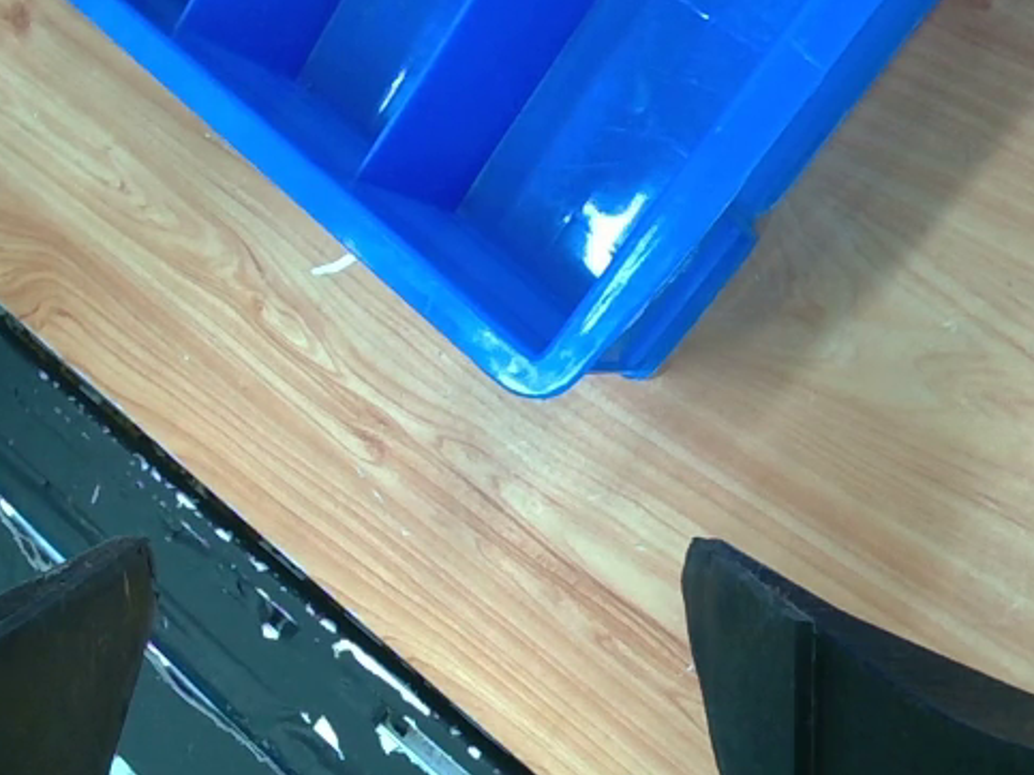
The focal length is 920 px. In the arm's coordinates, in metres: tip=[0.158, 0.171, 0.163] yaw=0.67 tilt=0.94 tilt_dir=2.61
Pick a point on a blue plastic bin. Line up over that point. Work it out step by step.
Blue plastic bin: at (538, 99)
Where the gripper would land: (652, 493)
Error right in the picture ≈ -0.034 m
Error up in the picture ≈ 0.124 m
Picture right, in the arm's axes = (cos(yaw), sin(yaw)) = (cos(0.67), sin(0.67)) = (0.784, 0.621)
Picture up, in the arm's axes = (-sin(yaw), cos(yaw)) = (-0.621, 0.784)
Move = error right × picture right + error up × picture up = -0.034 × (0.784, 0.621) + 0.124 × (-0.621, 0.784) = (-0.104, 0.076) m
Target = tip + move = (0.158, 0.171) + (-0.104, 0.076) = (0.054, 0.247) m
Length of the move = √((-0.104)² + 0.076²) = 0.129 m
Lined up before moving (within 0.02 m)? 0.129 ≥ 0.02, so no
